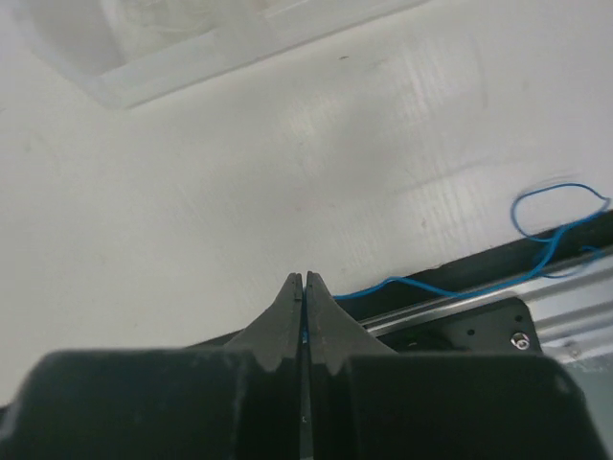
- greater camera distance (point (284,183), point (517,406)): point (284,183)
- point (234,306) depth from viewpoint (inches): 13.9
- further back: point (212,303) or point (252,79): point (212,303)
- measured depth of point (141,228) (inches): 13.3
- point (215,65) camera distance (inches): 10.7
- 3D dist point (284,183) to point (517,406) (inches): 11.2
